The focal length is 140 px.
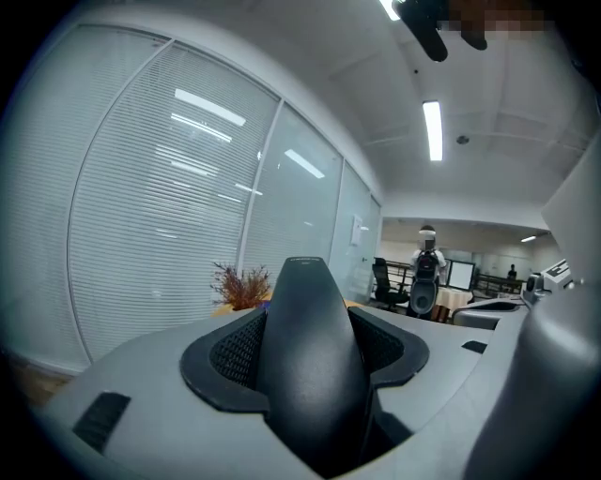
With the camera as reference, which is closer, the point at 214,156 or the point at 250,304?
the point at 250,304

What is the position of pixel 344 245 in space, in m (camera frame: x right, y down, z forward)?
(0.558, 0.079, 1.861)

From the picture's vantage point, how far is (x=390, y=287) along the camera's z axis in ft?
7.358

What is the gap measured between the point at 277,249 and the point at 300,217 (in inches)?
13.98

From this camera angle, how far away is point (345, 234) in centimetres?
185.8

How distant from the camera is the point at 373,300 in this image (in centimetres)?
287.2

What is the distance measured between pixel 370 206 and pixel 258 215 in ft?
7.401

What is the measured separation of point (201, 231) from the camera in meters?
0.699

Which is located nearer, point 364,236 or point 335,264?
point 335,264

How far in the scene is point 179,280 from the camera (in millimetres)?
625

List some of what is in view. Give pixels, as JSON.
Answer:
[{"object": "handset", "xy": [309, 356]}]

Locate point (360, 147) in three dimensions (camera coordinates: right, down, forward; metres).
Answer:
(0.949, -1.519, 2.015)

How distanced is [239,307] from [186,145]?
0.871 metres

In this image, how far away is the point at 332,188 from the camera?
5.106 ft

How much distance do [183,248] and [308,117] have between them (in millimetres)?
1535

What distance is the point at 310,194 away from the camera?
4.266 feet

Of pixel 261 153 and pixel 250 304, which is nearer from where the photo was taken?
pixel 250 304

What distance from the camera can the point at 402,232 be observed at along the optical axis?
11.321 feet
